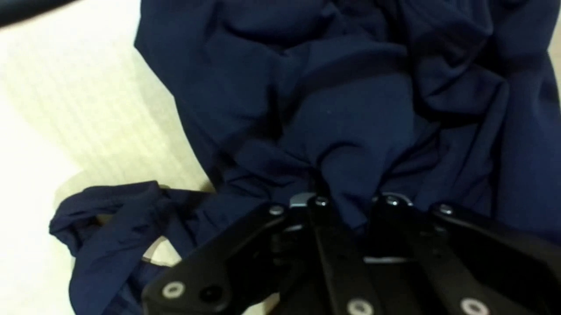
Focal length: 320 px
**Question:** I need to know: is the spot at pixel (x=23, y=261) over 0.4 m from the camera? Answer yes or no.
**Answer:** no

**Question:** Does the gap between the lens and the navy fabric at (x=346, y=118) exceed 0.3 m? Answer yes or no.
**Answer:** no

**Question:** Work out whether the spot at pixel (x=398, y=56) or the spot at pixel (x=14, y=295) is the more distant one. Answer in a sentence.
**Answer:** The farther one is the spot at pixel (x=14, y=295).

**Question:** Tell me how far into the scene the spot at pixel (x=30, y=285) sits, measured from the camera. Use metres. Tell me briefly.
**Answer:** Close to 0.183 m.

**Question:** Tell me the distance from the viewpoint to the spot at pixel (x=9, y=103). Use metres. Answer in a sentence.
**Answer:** I'd say 0.169 m.

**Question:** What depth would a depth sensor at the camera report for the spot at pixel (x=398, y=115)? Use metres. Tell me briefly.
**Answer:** Looks like 0.148 m.

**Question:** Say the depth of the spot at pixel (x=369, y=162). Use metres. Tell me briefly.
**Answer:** Roughly 0.139 m.

